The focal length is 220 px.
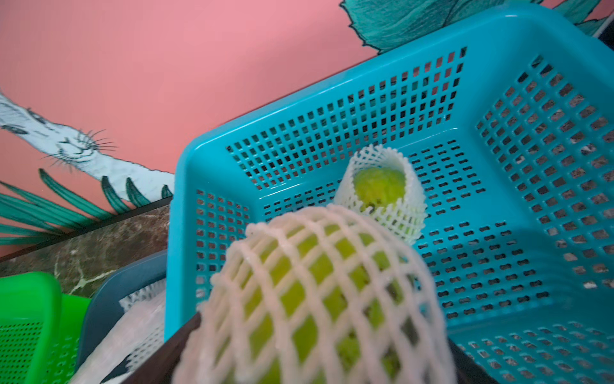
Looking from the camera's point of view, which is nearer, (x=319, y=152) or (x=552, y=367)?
(x=552, y=367)

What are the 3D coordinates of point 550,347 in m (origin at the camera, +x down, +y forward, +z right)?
(0.105, 0.161, 0.185)

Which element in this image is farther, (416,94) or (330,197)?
(330,197)

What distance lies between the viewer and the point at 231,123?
22.1 cm

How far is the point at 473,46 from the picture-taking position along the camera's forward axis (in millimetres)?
188

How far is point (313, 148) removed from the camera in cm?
25.4

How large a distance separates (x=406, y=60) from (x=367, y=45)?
52 millimetres

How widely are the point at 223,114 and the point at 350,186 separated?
0.179m

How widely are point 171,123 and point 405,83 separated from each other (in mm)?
264

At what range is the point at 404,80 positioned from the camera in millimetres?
203

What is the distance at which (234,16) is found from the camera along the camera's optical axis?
0.182m

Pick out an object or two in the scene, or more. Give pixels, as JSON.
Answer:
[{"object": "custard apple", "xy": [315, 292]}]

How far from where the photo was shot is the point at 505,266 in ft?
0.677

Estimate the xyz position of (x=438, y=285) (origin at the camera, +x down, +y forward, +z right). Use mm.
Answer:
(83, 216, 135)

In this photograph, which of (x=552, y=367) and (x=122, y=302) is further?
(x=122, y=302)

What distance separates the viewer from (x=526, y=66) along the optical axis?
187 millimetres

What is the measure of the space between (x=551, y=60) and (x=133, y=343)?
0.422 m

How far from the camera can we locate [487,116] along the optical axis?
0.231 metres
